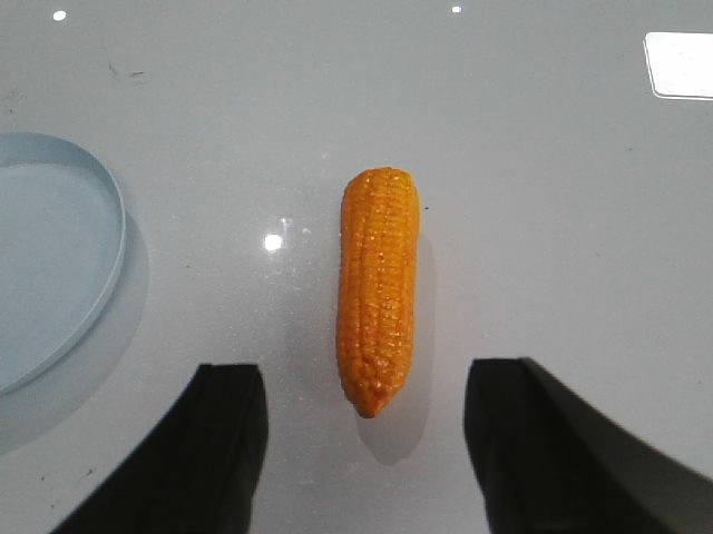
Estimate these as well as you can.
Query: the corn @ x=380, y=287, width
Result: roughly 3.8cm
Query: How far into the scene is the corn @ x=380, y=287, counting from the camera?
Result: roughly 27.1cm
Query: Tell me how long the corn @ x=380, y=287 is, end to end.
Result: roughly 13.3cm
